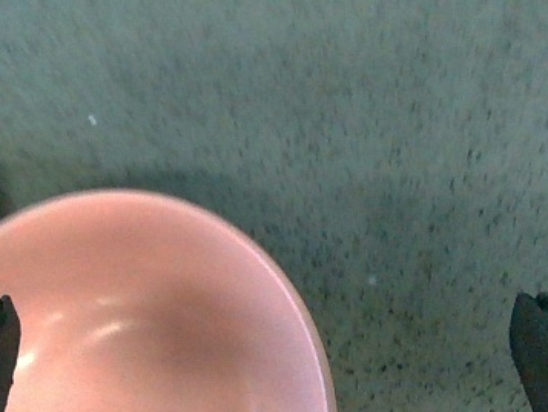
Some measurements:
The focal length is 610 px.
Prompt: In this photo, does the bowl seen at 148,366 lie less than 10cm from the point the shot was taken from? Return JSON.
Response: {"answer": false}

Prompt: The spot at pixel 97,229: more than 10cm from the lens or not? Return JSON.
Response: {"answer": true}

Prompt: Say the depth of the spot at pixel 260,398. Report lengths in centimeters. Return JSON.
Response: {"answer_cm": 19.8}

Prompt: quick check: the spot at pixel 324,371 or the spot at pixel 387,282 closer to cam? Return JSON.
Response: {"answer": "spot at pixel 324,371"}

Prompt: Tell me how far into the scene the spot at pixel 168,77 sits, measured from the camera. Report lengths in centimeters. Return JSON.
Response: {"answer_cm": 27.9}

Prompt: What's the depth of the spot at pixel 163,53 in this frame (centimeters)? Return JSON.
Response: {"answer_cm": 28.5}

